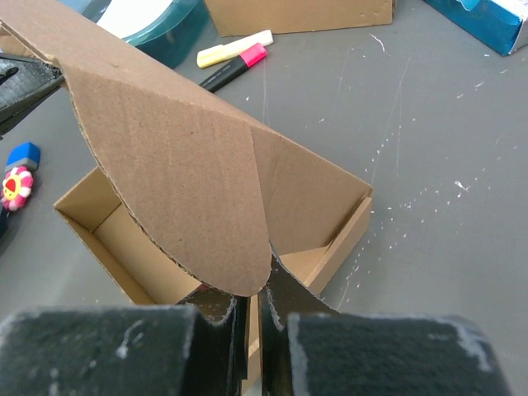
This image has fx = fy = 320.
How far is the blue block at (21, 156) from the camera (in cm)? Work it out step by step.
True span: about 4.9 cm
Edge pixels: (8, 157), (40, 156)
Span in the image = sqrt((40 - 8)^2 + (157 - 156)^2) = 32 px
Depth = focal length * true span / span in the image = 320 * 4.9 / 32 = 49.0 cm
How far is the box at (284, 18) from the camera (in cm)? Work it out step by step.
True span: about 25.6 cm
Edge pixels: (212, 18), (392, 18)
Span in the image = 392 - 212 = 180 px
Depth = focal length * true span / span in the image = 320 * 25.6 / 180 = 45.5 cm
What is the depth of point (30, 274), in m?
0.414
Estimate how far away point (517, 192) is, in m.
0.277
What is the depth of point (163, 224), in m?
0.071
